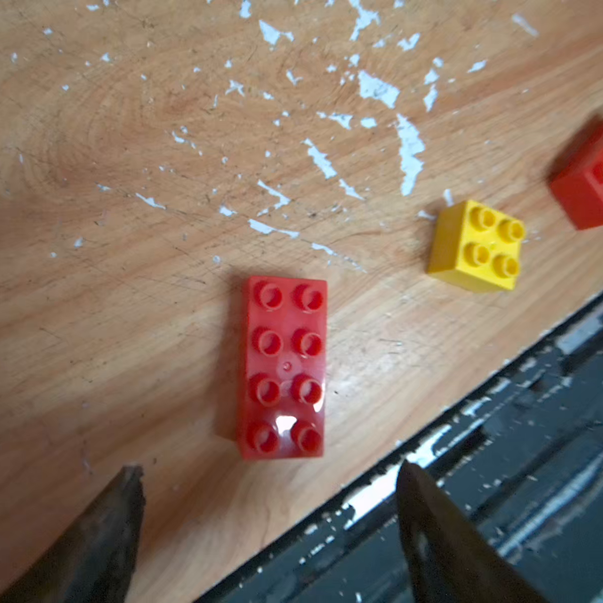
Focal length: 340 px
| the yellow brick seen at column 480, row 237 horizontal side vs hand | Right. |
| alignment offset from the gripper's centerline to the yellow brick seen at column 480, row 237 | 99 mm right, 41 mm up. |
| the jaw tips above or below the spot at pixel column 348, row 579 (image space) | Above. |
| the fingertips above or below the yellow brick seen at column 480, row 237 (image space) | Below. |
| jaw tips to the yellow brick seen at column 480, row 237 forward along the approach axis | 81 mm. |
